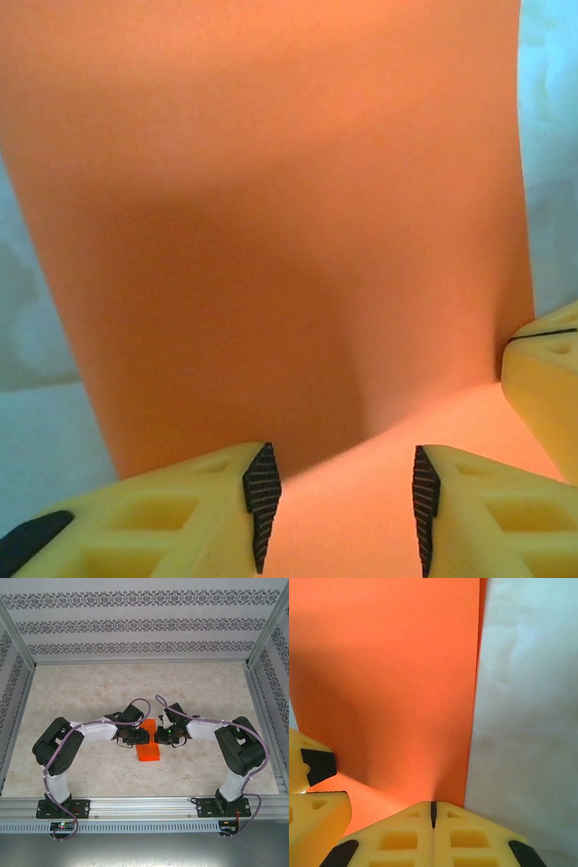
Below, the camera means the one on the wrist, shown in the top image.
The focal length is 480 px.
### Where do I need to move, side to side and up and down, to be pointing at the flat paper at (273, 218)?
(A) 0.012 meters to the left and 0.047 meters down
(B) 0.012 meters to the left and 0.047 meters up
(B)

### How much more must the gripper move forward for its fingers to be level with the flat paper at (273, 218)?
0.011 meters.

